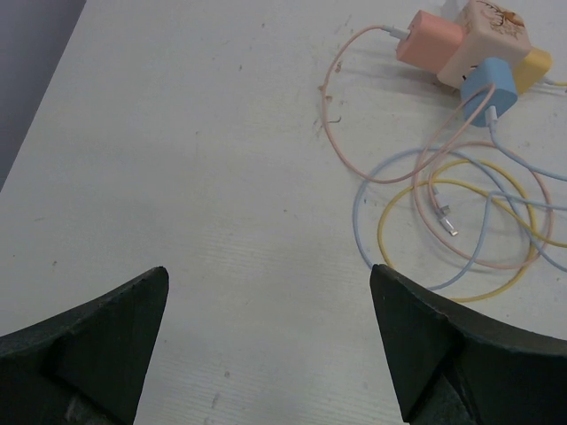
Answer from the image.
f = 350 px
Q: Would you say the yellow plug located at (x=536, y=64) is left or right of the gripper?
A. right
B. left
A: A.
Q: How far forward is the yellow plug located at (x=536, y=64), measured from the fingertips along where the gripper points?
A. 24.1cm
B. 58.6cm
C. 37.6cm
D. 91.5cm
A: A.
